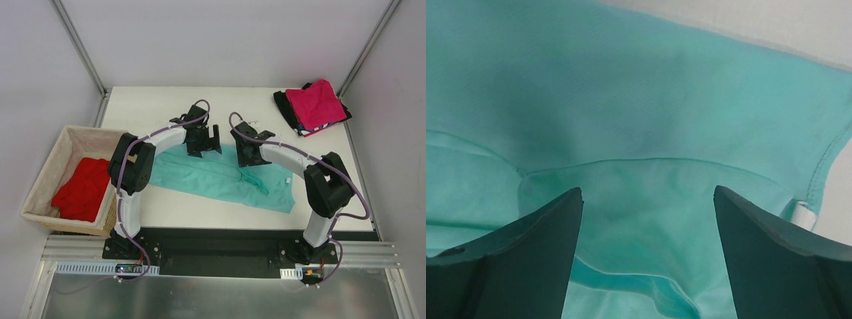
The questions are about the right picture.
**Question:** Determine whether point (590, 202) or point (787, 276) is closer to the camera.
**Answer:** Point (787, 276)

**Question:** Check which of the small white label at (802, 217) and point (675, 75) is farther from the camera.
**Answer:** The small white label at (802, 217)

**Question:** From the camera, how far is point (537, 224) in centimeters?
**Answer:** 9.7 cm

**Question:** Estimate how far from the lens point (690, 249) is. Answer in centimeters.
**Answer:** 21.8 cm

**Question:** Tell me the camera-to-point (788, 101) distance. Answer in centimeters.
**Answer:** 19.4 cm

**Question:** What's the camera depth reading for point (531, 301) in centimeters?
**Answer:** 8.8 cm

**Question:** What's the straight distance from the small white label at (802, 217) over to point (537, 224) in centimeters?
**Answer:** 21.9 cm

